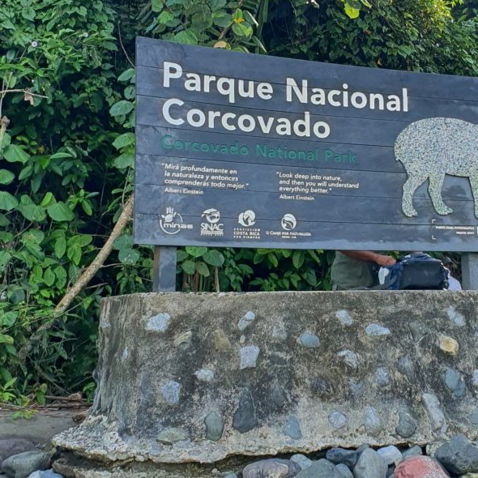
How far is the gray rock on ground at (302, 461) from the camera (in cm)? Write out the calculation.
Edges: (296, 471), (313, 462)
Physical span ≈ 10.1 cm
Apparent span = √((313 − 296)² + (471 − 462)²) = 19 px
Focal length ≈ 830 px
Depth = focal length × physical span ÷ apparent span = 830 × 10.1 ÷ 19 = 441.2 cm
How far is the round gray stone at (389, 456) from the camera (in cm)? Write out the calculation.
Edges: (383, 447), (397, 463)
Physical span ≈ 12.1 cm
Apparent span = √((397 − 383)² + (463 − 447)²) = 21 px
Depth = focal length × physical span ÷ apparent span = 830 × 12.1 ÷ 21 = 478.2 cm
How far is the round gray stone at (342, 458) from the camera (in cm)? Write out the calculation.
Edges: (325, 452), (357, 459)
Physical span ≈ 17.3 cm
Apparent span = √((357 − 325)² + (459 − 452)²) = 33 px
Depth = focal length × physical span ÷ apparent span = 830 × 17.3 ÷ 33 = 435.1 cm
